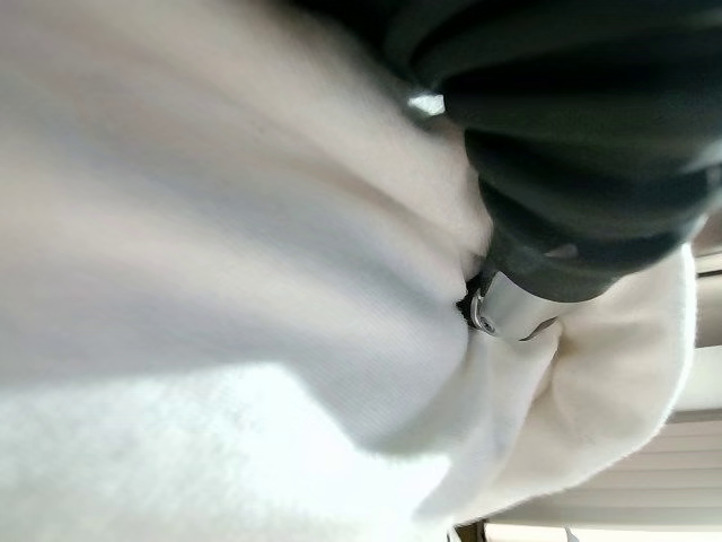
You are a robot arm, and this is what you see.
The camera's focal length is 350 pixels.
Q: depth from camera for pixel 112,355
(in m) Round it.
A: The depth is 0.07 m.
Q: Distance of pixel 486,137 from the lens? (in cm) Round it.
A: The camera is 6 cm from pixel 486,137.
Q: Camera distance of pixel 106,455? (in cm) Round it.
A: It's roughly 7 cm from the lens.
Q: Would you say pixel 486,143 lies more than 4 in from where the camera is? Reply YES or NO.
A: NO.
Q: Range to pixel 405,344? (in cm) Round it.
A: Close to 8 cm.
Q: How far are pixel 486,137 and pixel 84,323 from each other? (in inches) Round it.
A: Just about 3 in.
